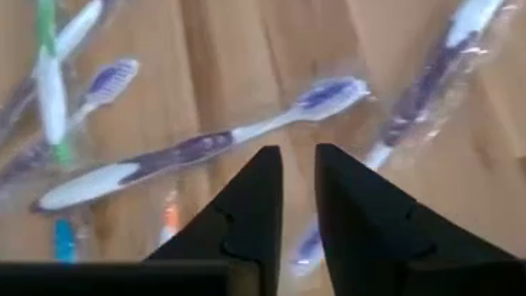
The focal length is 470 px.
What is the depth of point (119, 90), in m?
0.251
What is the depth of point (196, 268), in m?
0.035
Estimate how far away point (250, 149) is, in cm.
21.8
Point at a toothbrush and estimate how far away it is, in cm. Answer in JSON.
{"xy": [335, 93], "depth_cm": 21.3}
